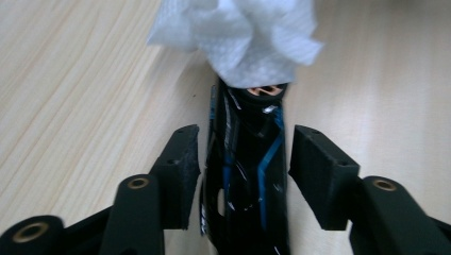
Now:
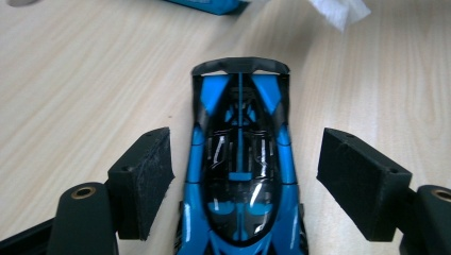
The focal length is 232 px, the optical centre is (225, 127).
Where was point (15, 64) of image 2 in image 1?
[17, 41]
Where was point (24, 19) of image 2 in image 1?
out of view
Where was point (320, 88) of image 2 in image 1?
[362, 54]
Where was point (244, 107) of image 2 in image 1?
moved
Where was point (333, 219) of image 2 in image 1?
hidden
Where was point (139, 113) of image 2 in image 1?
[160, 92]
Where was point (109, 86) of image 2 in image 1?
[122, 63]
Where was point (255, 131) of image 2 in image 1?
moved
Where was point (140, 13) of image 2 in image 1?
out of view
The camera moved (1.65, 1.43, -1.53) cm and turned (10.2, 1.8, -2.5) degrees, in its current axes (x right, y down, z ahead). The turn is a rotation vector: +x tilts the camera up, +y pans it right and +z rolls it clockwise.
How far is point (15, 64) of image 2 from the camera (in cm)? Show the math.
Match in image 1: (17, 41)
Lens distortion: small
With the camera's turn undone = (17, 41) rotated by (-10.2, -1.8, 2.5) degrees = (18, 75)
Parallax in y = 75 - 64 = 11 px
Pixels from centre = 75 - 127 = -52 px
Depth = (focal length × move down - pixels from centre × move ahead) / parallax = (232 × 1.43 - (-52) × (-1.53)) / 11 = (331.76 - 79.56) / 11 = 252.2 / 11 = 22.9 cm
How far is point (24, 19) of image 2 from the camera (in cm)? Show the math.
Match in image 1: out of view, so can't triangulate
Depth by eye ≈ 26.4 cm
